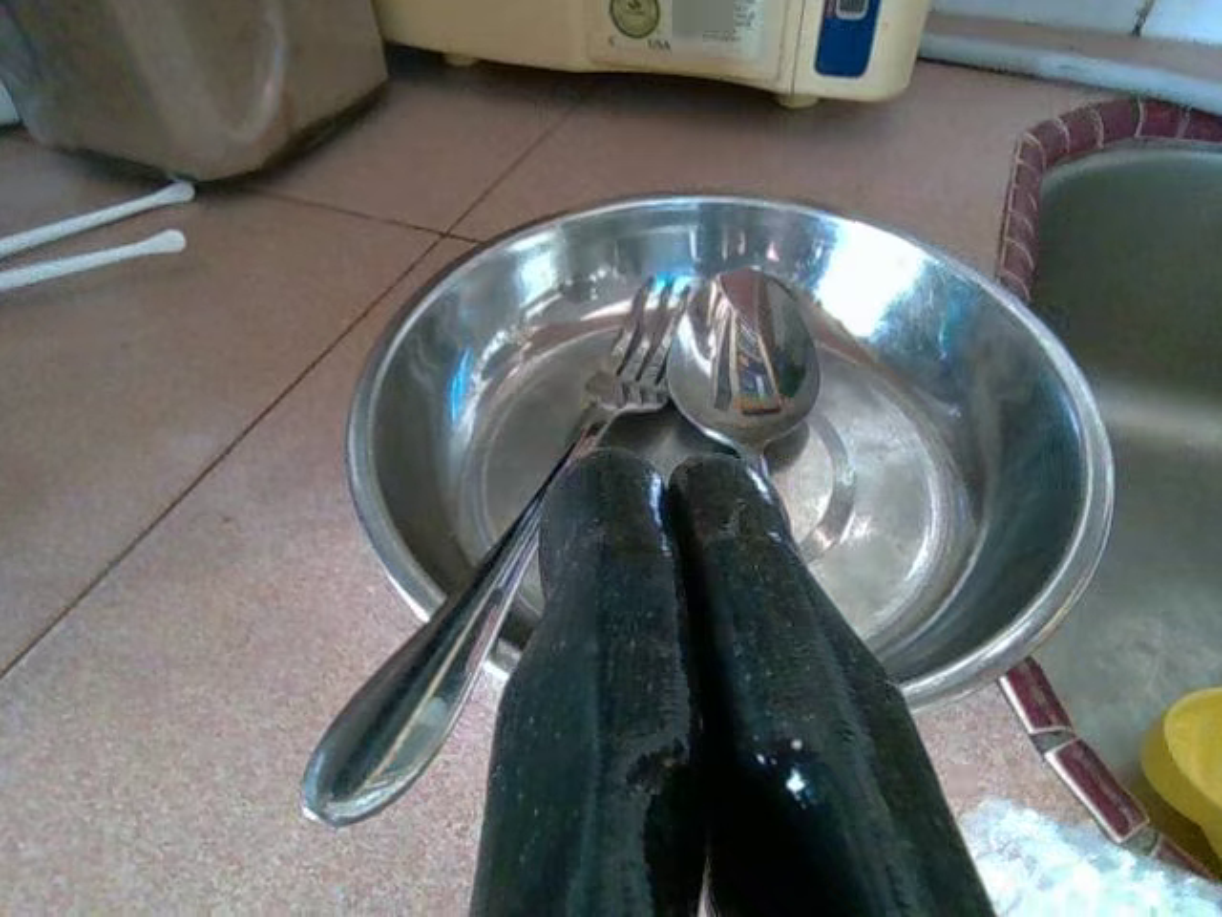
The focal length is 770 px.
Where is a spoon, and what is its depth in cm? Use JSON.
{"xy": [745, 362], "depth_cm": 19.5}
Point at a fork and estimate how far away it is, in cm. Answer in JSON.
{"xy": [396, 721], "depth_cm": 11.5}
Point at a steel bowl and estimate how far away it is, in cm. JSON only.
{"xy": [944, 482], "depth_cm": 18.6}
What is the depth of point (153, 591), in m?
0.18
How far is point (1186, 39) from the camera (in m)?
0.37
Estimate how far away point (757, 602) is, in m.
0.07
